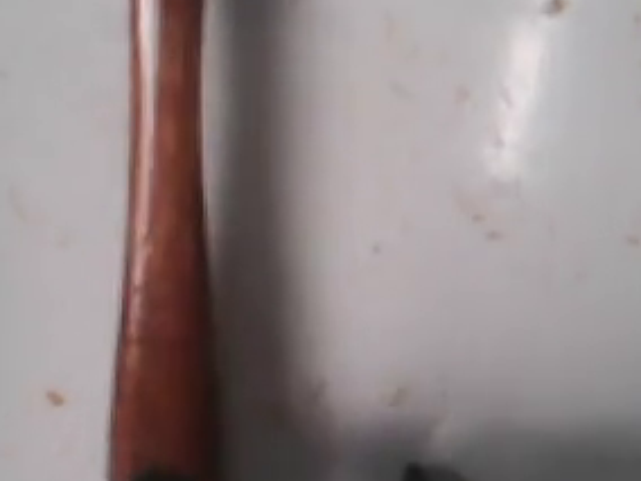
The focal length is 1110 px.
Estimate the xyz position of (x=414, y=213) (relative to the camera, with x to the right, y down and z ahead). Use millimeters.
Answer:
(11, -3, 132)

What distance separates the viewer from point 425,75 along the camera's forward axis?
0.418 feet

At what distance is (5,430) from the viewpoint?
5.56 inches

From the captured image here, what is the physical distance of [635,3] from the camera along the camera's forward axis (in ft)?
0.410

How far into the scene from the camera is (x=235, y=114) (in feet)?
0.423

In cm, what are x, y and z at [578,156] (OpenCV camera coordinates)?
(3.0, -1.0, 13.0)

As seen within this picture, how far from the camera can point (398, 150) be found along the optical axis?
13.0cm

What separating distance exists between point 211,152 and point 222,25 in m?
0.015

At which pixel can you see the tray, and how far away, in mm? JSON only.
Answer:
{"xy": [626, 208], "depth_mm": 131}

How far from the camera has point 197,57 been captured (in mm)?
123

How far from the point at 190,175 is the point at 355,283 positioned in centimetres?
2.5

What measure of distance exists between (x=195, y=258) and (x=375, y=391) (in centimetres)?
3.0

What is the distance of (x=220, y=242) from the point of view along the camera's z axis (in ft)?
0.438

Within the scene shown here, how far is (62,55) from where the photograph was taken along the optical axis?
128mm

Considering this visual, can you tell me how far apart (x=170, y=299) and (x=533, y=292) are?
44mm
